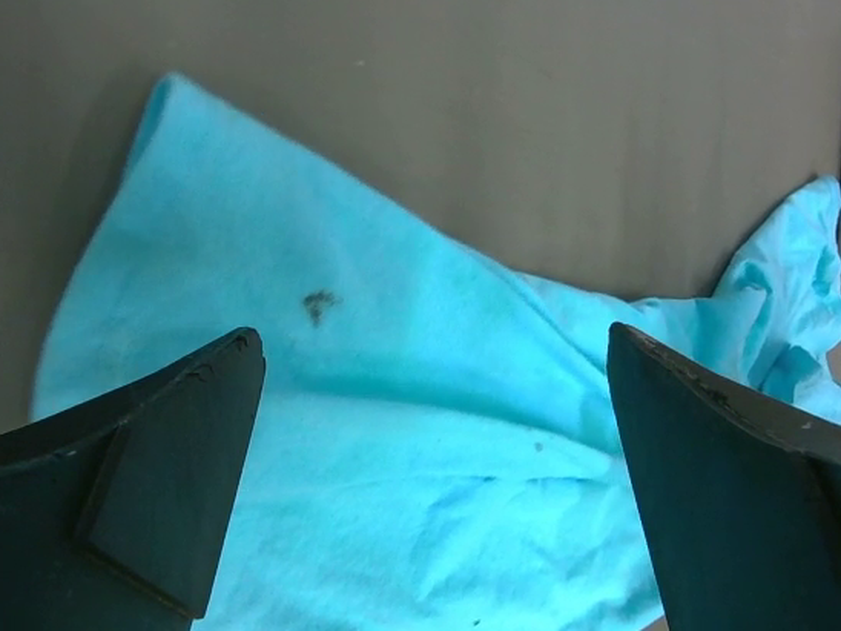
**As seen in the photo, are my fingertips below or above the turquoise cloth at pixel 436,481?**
Above

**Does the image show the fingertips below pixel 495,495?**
No

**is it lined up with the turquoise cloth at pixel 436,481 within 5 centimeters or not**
No

